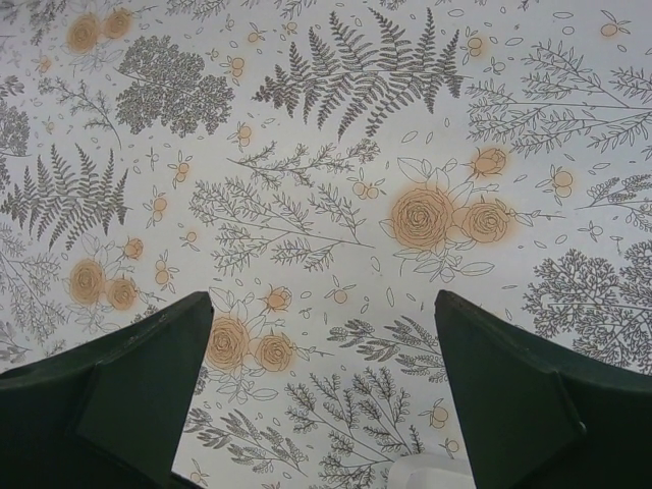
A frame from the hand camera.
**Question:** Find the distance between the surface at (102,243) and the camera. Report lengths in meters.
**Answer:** 0.349

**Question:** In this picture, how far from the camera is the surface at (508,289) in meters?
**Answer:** 0.250

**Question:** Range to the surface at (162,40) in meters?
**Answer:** 0.351

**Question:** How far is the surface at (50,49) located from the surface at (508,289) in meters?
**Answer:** 0.470

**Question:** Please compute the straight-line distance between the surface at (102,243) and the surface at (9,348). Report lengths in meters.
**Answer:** 0.141

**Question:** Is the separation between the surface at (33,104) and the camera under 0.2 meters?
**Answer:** No.

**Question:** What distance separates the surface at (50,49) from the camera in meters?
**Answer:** 0.392

